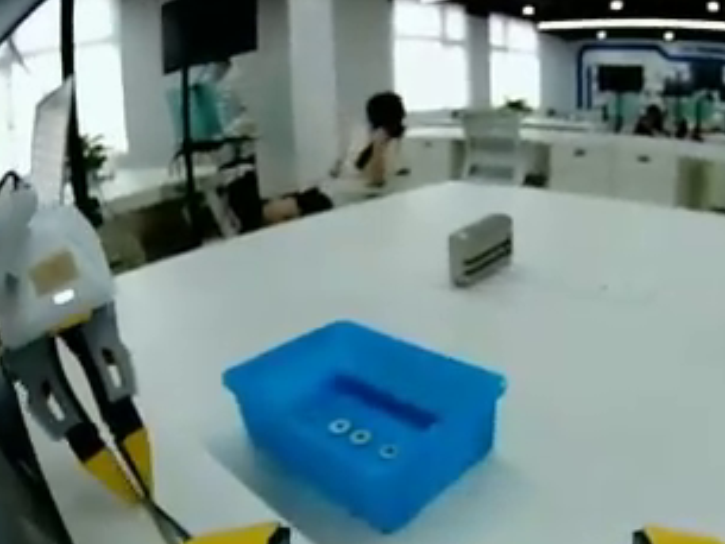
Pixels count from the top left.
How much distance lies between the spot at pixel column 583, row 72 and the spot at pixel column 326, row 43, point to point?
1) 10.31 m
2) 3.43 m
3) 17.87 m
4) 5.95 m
2
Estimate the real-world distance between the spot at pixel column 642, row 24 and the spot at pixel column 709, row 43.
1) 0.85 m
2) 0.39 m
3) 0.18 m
1
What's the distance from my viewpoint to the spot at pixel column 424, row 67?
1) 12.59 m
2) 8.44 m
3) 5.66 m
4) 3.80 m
3
